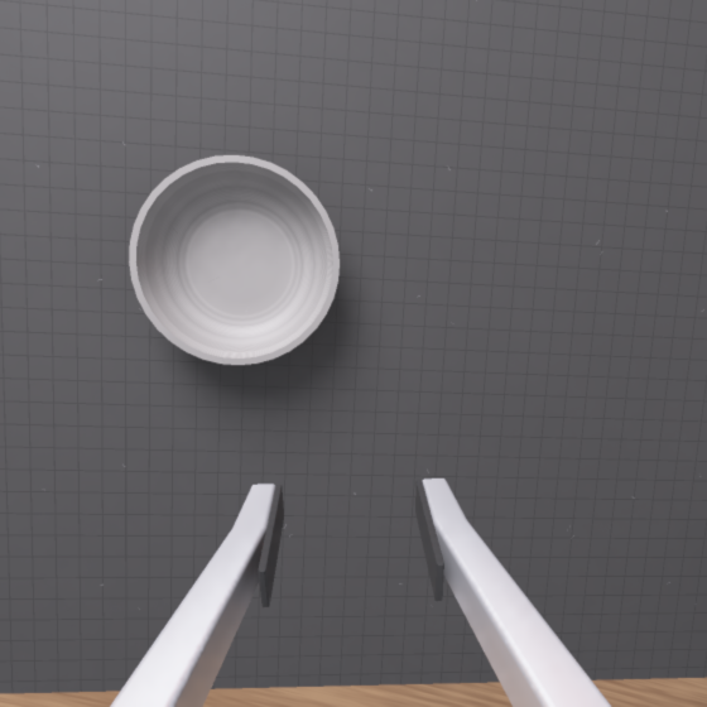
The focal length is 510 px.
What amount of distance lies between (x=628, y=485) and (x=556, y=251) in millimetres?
137

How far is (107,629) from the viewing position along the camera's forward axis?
0.267 m

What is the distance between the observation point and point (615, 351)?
0.899 feet

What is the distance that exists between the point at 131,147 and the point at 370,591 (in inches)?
10.14

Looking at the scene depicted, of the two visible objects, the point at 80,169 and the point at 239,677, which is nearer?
the point at 80,169

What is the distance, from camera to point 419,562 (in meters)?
0.278

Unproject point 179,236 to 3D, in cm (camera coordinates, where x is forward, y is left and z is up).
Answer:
(24.2, 8.3, 5.6)

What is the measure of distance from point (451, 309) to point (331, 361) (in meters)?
0.068

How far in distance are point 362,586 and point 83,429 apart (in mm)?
167

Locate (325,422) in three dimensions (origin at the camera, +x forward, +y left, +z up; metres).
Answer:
(0.264, 0.015, -0.036)

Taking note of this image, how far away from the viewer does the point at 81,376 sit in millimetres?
250

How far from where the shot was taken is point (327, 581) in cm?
27.5

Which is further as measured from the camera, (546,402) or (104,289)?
(546,402)

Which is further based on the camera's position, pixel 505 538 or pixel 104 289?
pixel 505 538

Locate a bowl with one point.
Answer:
(234, 259)

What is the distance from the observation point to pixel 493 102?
0.253 m

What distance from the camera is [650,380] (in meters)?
0.278

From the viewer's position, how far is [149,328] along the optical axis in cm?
25.1
